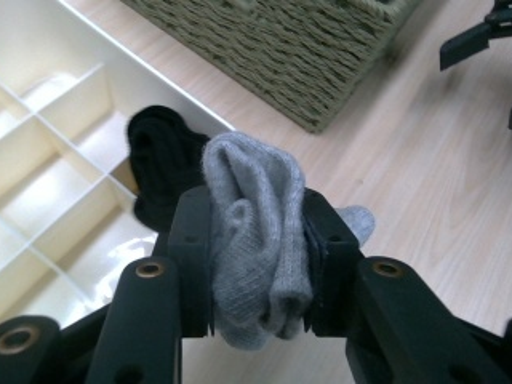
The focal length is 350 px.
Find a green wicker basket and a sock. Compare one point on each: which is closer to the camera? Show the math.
Green wicker basket: pixel (300, 48), depth ≈ 24.3 cm
Sock: pixel (165, 146), depth ≈ 17.3 cm
Compare the depths: 17.3 < 24.3
Closer to the camera: sock
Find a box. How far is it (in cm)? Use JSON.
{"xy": [16, 255], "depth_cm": 18.0}
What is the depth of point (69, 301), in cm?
21.9
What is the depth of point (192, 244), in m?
0.07
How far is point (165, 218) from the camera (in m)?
0.18
